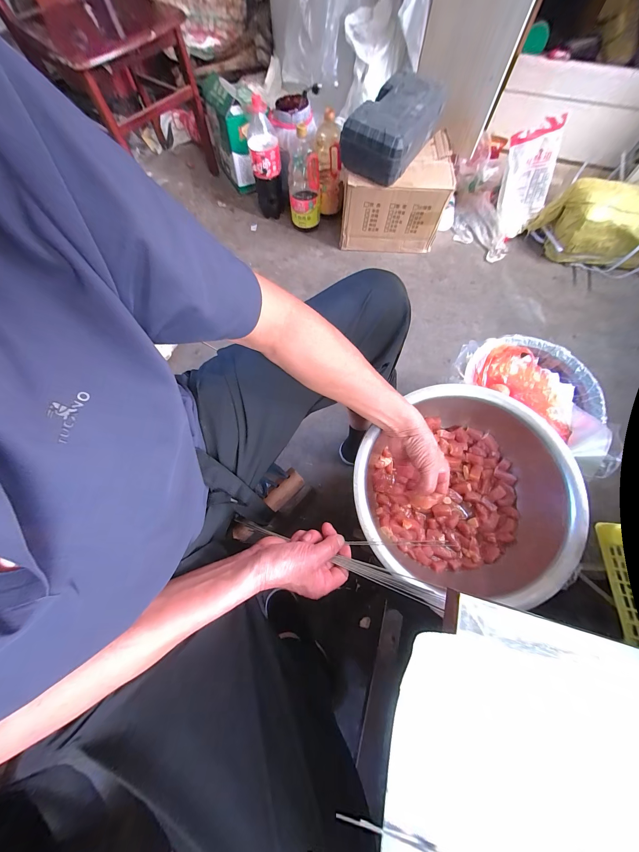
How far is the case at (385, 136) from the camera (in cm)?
78.3
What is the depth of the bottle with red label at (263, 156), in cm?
96.1
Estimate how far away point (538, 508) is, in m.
0.378
